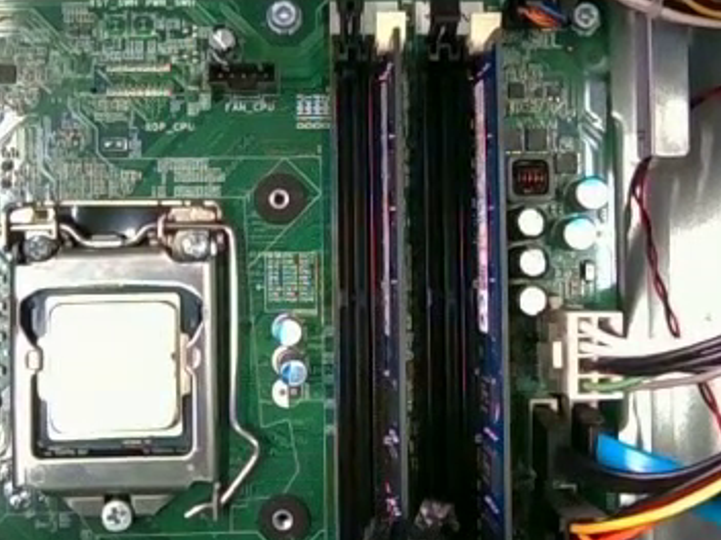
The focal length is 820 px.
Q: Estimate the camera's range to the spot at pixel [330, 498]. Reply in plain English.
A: In this image, the depth of the spot at pixel [330, 498] is roughly 19.2 centimeters.
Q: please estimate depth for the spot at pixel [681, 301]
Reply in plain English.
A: The estimated depth of the spot at pixel [681, 301] from the camera is 21.0 centimeters.
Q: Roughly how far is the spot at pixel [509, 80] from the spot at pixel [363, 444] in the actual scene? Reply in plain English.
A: Between the spot at pixel [509, 80] and the spot at pixel [363, 444], the distance is 9.3 centimeters.
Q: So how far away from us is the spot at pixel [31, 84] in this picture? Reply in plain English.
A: In camera coordinates, the spot at pixel [31, 84] has a depth of 18.7 centimeters.
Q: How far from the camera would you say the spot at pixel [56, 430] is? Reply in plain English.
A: Measured from the camera, the spot at pixel [56, 430] is 18.3 centimeters away.
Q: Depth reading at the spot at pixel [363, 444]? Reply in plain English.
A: The image puts the spot at pixel [363, 444] at a depth of 18.9 centimeters.
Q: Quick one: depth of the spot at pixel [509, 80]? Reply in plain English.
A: From the lens, the spot at pixel [509, 80] is about 19.4 centimeters away.
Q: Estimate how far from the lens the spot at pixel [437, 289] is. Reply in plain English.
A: From the lens, the spot at pixel [437, 289] is about 18.7 centimeters away.
